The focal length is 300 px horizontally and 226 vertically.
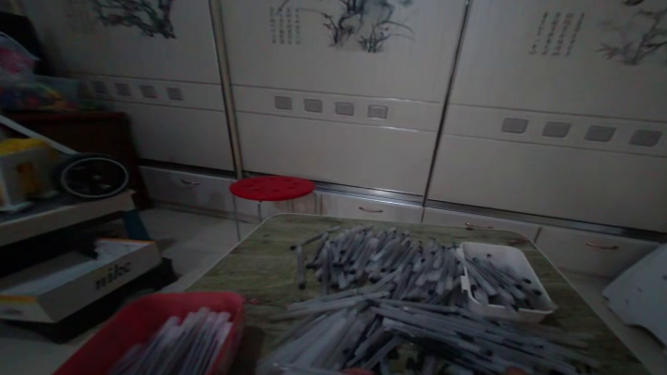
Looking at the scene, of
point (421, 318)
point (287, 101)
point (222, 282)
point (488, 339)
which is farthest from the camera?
point (287, 101)

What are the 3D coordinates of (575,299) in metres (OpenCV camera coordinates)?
(0.433, 0.269, 0.449)

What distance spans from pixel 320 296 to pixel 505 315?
0.286m

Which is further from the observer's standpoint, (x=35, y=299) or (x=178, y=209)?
(x=178, y=209)

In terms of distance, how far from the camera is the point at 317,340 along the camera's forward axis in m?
0.385

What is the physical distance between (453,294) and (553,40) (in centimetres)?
107.5

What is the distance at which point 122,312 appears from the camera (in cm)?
40.8

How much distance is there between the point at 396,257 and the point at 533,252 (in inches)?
14.09

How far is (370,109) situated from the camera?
1264mm

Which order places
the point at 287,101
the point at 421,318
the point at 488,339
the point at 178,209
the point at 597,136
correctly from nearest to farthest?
the point at 488,339 < the point at 421,318 < the point at 597,136 < the point at 287,101 < the point at 178,209

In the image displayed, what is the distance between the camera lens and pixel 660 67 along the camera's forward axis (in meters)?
0.759

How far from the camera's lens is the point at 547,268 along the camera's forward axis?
1.803 ft

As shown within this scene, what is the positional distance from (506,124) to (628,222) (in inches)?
29.34

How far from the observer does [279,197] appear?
4.262 ft

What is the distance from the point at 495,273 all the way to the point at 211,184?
5.368 feet

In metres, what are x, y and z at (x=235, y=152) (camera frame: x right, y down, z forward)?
(-0.489, -0.236, 1.685)

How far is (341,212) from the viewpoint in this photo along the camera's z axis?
1.526 m

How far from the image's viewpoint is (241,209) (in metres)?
1.700

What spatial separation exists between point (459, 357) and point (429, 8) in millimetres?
1295

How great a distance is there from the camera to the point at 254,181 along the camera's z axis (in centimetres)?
140.4

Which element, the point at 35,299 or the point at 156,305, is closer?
the point at 156,305

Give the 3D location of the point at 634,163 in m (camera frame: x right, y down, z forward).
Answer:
(1.123, -0.124, 0.911)
